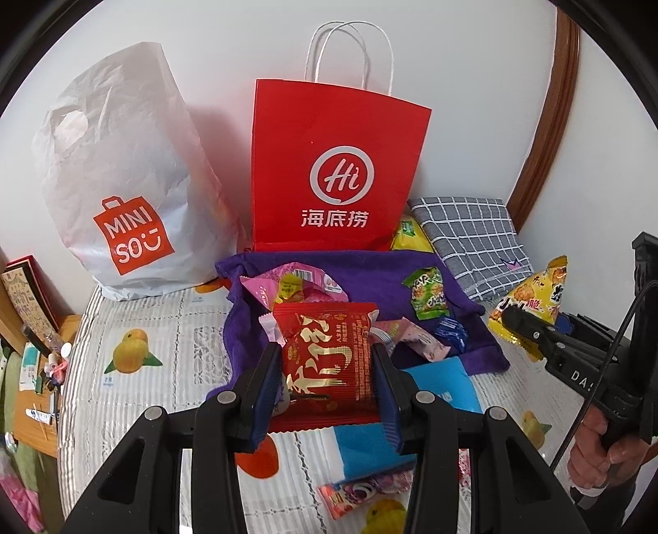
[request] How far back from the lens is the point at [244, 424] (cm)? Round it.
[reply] It's 7 centimeters away.
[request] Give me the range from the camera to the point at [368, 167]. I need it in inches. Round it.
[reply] Estimated at 12 inches.
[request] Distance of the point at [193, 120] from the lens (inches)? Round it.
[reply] 11 inches, roughly.
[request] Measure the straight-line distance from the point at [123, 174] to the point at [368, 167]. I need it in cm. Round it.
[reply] Best guess: 29 centimeters.
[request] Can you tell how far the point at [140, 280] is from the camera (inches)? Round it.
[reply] I'd say 11 inches.
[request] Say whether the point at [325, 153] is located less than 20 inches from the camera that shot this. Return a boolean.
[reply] true
